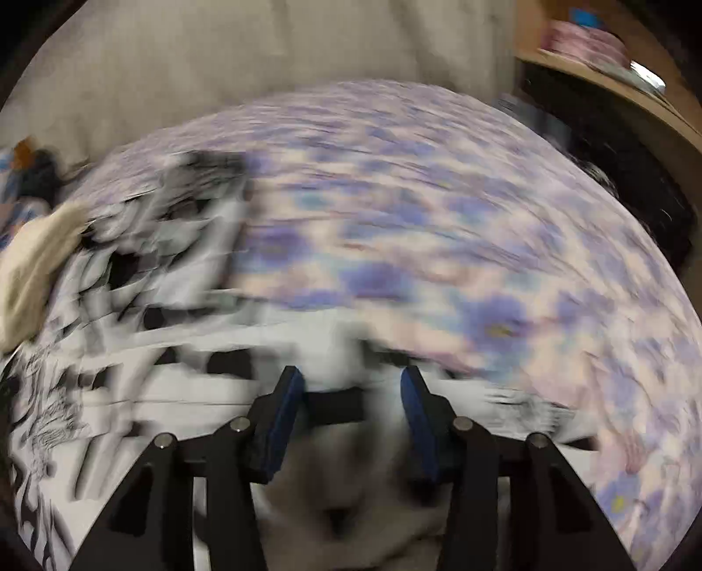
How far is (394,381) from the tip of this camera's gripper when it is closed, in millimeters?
21

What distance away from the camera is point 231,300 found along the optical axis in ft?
0.523

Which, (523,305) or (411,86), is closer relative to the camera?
(523,305)

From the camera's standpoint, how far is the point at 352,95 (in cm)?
54.0

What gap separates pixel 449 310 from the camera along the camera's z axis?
0.175m

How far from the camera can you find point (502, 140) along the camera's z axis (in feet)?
1.171

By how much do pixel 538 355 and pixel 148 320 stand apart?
26.7 cm

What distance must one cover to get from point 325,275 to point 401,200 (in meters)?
0.115

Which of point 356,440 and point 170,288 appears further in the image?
point 170,288

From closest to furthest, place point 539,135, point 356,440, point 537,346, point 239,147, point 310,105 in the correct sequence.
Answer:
point 356,440 → point 537,346 → point 239,147 → point 310,105 → point 539,135

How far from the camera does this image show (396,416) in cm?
12.0

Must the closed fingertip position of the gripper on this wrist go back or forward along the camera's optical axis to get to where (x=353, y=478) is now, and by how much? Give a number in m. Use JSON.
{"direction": "back", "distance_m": 0.025}

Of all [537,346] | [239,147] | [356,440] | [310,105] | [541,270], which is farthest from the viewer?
[310,105]

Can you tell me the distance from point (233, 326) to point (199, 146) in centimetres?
46.6

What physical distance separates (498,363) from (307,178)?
0.865 feet

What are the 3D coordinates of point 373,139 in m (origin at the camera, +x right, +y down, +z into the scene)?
(0.032, -0.240, 0.343)

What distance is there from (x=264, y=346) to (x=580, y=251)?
29.5 cm

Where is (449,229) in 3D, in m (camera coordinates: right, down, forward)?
(0.086, -0.065, 0.220)

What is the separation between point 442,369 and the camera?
0.148 metres

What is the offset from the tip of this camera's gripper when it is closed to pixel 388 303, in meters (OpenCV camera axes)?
(0.024, -0.036, 0.052)

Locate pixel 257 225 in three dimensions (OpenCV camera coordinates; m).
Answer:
(-0.089, -0.073, 0.237)

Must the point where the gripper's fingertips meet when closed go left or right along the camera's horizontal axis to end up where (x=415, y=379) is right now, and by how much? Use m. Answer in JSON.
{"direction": "right", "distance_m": 0.025}

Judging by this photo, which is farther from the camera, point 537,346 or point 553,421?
point 537,346

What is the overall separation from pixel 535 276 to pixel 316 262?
181 millimetres

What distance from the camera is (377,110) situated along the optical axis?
435mm

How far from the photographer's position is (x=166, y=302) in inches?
5.93

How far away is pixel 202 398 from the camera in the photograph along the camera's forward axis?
0.397 feet
